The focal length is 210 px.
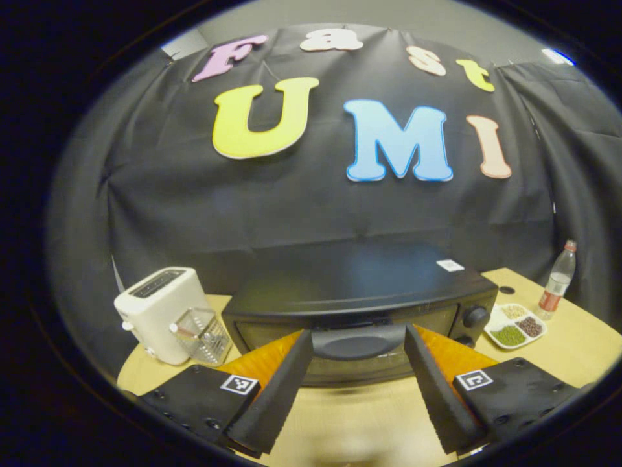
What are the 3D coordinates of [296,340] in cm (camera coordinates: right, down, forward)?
(-1.4, 8.3, 12.7)

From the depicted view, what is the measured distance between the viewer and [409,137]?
55.5cm

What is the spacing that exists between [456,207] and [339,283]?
61.7 cm

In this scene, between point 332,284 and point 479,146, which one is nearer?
point 332,284

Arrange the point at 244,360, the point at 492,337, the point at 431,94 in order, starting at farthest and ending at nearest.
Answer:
the point at 431,94, the point at 492,337, the point at 244,360

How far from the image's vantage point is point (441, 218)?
607mm

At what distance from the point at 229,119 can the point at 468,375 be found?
31.27 inches

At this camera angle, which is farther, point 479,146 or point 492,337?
point 479,146

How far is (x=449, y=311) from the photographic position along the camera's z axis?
0.16 metres

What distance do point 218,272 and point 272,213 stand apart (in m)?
0.32

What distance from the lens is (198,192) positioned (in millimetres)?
609

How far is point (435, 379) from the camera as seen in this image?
58 millimetres

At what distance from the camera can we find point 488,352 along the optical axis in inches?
7.80

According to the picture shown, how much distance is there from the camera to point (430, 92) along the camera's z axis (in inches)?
19.93

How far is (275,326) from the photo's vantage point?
18.5 cm

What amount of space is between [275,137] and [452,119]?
25.37 inches

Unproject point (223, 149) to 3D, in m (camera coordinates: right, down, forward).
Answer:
(-0.295, -0.299, 0.576)

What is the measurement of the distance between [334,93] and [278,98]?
0.18m

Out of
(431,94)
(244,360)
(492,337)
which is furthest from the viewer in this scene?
(431,94)

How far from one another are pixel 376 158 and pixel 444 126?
0.32 metres

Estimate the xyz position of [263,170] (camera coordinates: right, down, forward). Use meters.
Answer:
(-0.151, -0.212, 0.595)

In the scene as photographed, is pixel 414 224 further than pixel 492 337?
Yes

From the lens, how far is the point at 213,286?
70.9 centimetres
